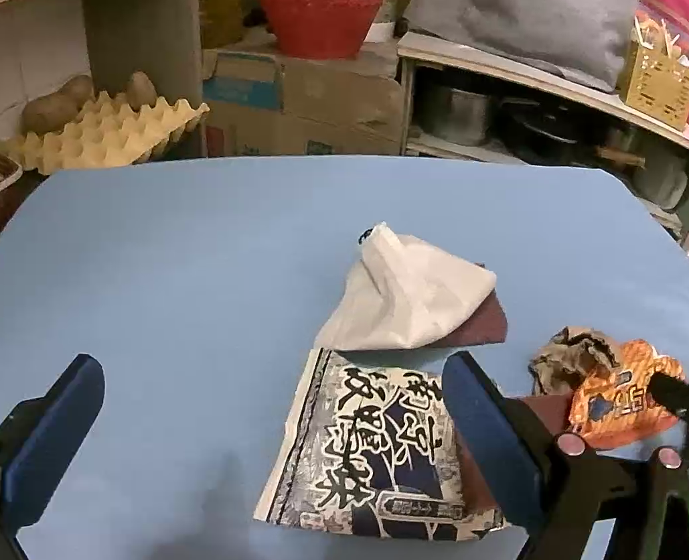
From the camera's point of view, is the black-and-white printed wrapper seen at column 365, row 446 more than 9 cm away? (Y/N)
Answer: Y
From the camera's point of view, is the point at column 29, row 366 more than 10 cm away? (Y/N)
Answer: Y
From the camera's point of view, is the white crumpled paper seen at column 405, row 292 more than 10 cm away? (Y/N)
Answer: Y
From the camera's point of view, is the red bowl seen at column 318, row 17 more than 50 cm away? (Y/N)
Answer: Y
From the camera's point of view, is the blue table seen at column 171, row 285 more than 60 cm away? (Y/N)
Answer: N
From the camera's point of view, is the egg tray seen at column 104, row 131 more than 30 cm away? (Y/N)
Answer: Y
